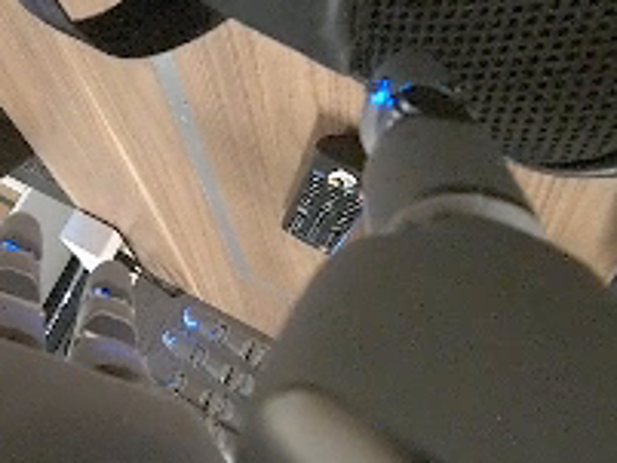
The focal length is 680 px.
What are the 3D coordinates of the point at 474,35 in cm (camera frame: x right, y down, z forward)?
(4.1, -4.8, 19.1)

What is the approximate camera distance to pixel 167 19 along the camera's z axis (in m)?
0.219

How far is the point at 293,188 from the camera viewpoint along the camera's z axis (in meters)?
0.511

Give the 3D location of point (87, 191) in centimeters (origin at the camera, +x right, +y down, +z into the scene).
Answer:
(-27.4, -4.5, 80.4)

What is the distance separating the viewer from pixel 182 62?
16.91 inches

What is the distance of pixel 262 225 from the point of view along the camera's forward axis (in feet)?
2.024

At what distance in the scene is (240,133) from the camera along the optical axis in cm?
48.3

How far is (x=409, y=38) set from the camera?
0.631ft

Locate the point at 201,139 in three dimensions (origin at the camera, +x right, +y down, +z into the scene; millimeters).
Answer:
(-85, -66, 519)

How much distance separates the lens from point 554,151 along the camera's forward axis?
0.212m

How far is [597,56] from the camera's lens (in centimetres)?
19.1

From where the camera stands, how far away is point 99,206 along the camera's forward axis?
0.833 meters
